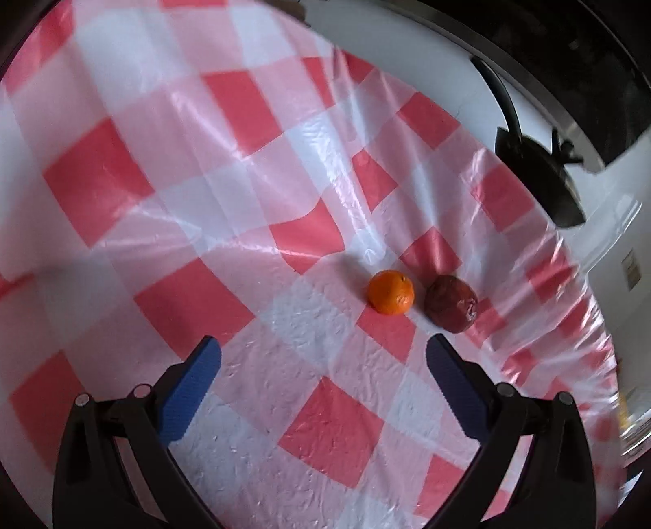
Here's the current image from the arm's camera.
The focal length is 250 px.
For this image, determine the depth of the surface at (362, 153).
approx. 24.2 cm
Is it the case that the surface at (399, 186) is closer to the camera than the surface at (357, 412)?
nope
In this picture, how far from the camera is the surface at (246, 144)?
approx. 12.6 cm
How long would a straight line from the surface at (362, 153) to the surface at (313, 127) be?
approx. 8.4 cm
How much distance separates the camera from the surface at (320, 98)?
approx. 17.7 cm
